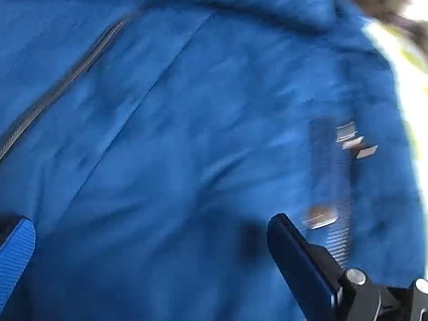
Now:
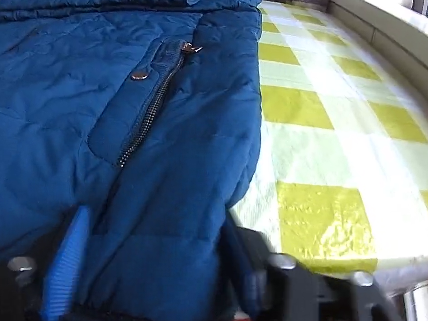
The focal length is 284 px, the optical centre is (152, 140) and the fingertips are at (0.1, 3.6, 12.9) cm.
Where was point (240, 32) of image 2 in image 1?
[393, 103]
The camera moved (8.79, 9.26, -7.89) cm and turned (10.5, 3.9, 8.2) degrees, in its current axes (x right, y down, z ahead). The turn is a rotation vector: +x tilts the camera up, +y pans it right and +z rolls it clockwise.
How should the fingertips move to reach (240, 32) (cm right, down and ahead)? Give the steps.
Same point in image 1: (393, 103)
Lens distortion: too large to triangulate
Estimated depth ≈ 25.8 cm
Right of the camera ≈ 8.8 cm
Down from the camera ≈ -10.7 cm
From the fingertips = (right, down, depth) - fingertips = (8.8, -10.7, 25.8) - (0.1, 3.6, 12.9) = (8.7, -14.3, 12.9) cm
Would closing now pinch that exact spot? no
